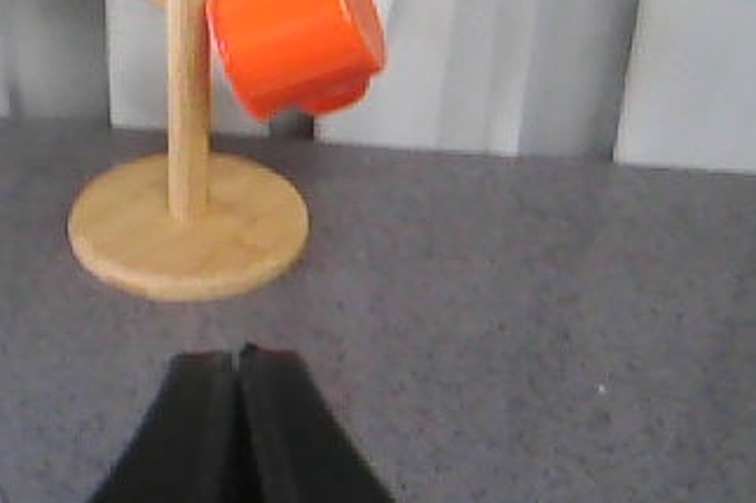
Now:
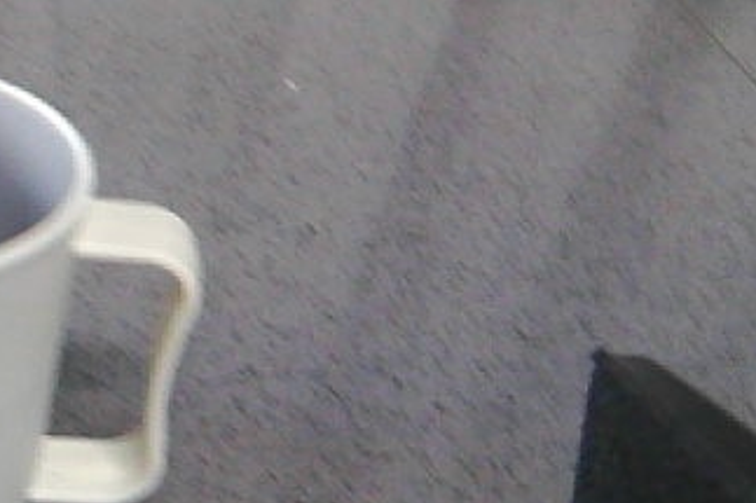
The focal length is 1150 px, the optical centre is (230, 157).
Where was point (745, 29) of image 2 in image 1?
out of view
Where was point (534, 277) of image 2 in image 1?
out of view
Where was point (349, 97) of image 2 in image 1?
[659, 401]
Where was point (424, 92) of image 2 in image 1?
[733, 390]
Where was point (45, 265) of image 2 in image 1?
out of view
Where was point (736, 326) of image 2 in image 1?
out of view
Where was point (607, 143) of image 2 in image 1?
out of view
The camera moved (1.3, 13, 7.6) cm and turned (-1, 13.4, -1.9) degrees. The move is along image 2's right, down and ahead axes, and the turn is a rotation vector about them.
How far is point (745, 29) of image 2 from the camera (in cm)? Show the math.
In image 1: out of view, so can't triangulate
Depth ≈ 61.9 cm
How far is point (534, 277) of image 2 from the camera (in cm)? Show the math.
In image 1: out of view, so can't triangulate
Depth ≈ 39.0 cm
